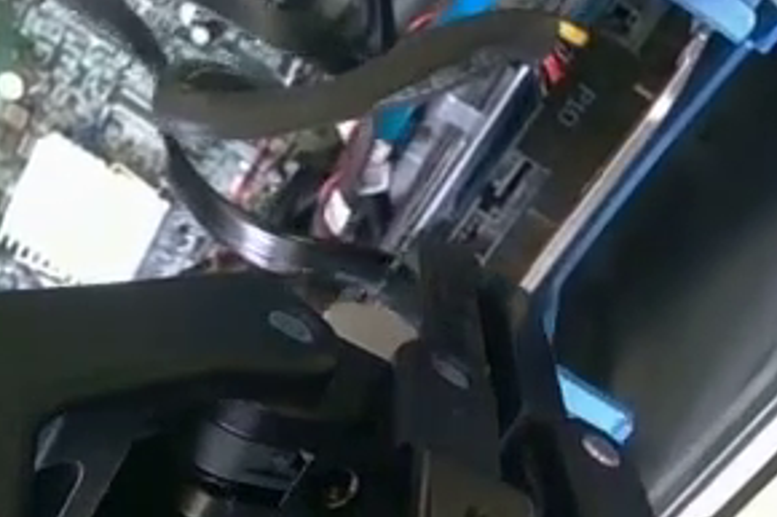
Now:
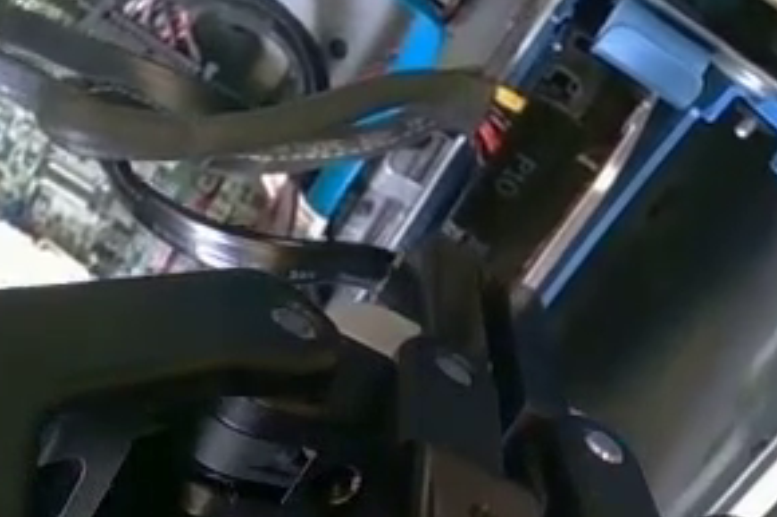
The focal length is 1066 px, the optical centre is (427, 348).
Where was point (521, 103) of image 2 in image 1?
[582, 36]
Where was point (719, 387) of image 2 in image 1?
[763, 309]
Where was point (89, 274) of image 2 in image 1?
[157, 204]
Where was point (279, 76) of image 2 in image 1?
[343, 5]
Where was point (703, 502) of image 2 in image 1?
[743, 418]
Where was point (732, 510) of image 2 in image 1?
[771, 421]
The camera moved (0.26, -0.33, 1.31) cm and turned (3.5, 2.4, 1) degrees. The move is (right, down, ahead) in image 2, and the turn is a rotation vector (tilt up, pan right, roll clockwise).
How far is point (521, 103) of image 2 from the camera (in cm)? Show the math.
Match in image 1: (582, 36)
Lens distortion: small
Without the rotation = (582, 36) rotated by (-3.5, -2.4, -1) degrees = (530, 105)
Disparity in x = 530 - 521 = 9 px, too small to triangulate
Estimated depth ≈ 15.8 cm
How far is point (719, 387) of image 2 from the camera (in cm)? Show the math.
Match in image 1: (763, 309)
Lens distortion: small
Without the rotation = (763, 309) rotated by (-3.5, -2.4, -1) degrees = (714, 369)
Disparity in y = 369 - 387 = -18 px
Pixels from centre = 369 - 348 = 21 px
Depth = (focal length × move down - pixels from centre × move ahead) / disparity = (1066 × (-0.33) - 21 × 1.31) / (-18) = (-351.78 - 27.51) / (-18) = -379.29 / (-18) = 21.1 cm
